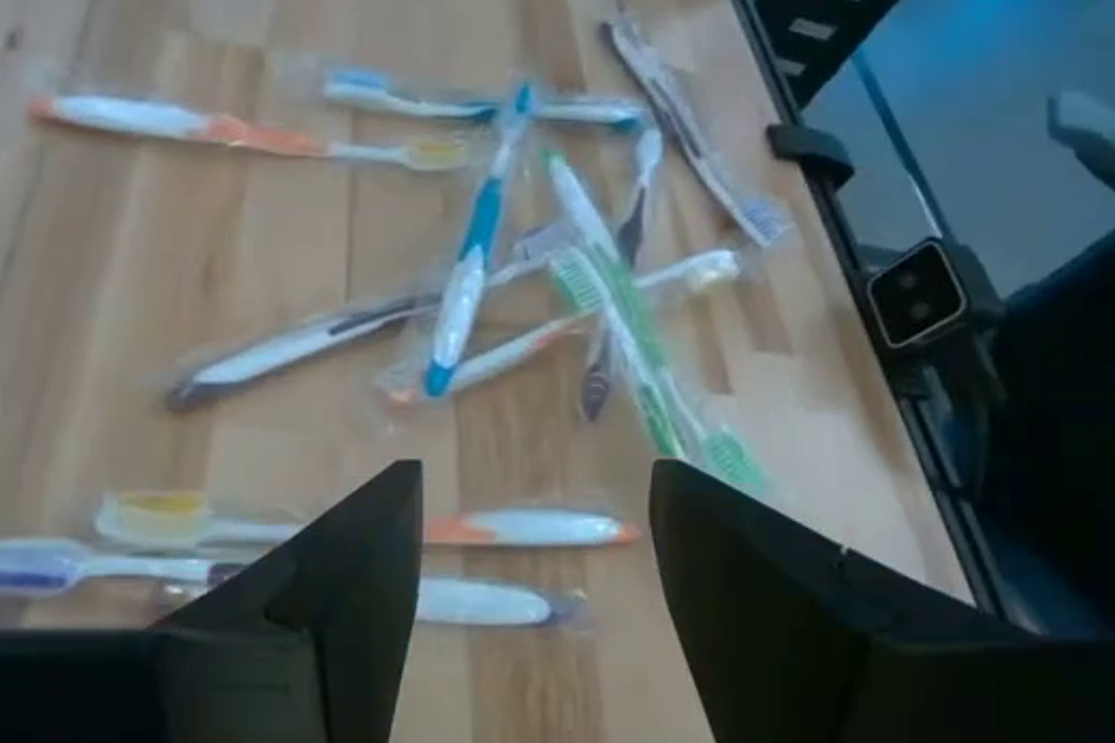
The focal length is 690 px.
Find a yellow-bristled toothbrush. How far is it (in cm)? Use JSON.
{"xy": [103, 114], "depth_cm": 28.3}
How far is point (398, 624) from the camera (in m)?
0.086
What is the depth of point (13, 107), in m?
0.277
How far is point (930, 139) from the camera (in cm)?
233.9
